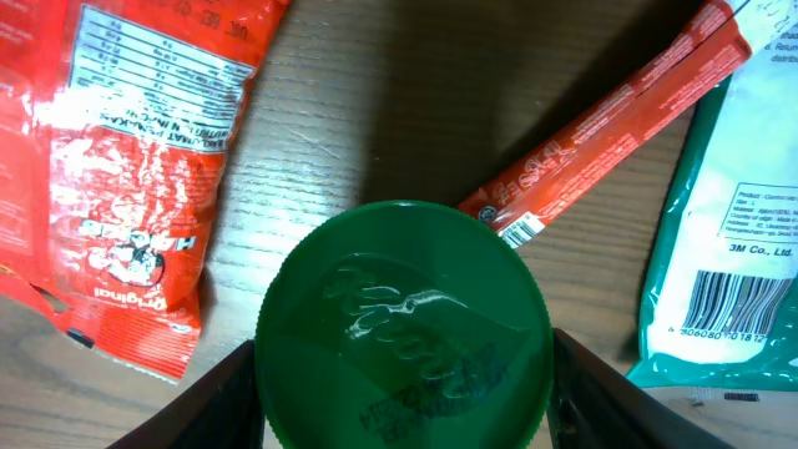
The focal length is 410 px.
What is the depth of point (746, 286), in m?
0.163
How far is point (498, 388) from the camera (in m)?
0.072
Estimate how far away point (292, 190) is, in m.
0.159
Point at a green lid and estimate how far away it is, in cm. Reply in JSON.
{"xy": [403, 337], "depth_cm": 7.3}
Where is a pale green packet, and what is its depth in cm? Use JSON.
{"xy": [718, 309], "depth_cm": 16.7}
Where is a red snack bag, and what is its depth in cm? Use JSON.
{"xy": [536, 188], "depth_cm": 14.6}
